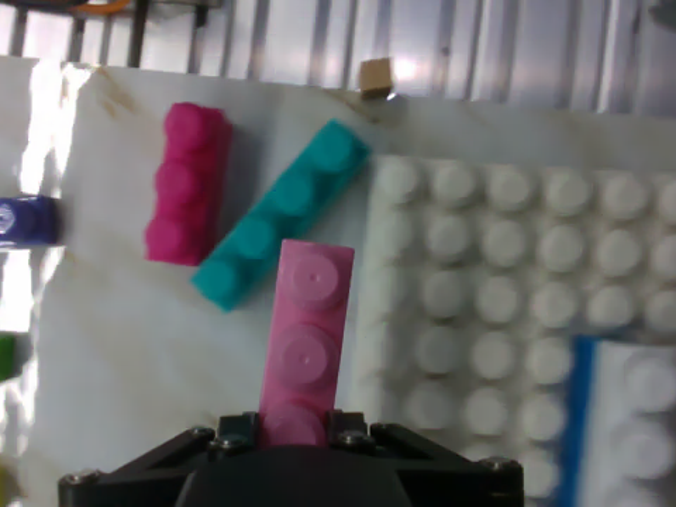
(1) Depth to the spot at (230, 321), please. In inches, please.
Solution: Approx. 16.0 inches
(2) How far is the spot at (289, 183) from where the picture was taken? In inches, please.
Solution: Approx. 13.8 inches
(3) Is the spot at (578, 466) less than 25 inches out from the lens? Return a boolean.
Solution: True
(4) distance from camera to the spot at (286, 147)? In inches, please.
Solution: Approx. 16.1 inches
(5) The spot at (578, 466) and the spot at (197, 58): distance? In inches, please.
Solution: Approx. 13.1 inches
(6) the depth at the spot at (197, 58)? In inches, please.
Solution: Approx. 16.2 inches
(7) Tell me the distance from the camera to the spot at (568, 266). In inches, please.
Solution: Approx. 14.5 inches
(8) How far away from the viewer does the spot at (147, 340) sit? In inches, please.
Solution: Approx. 16.0 inches
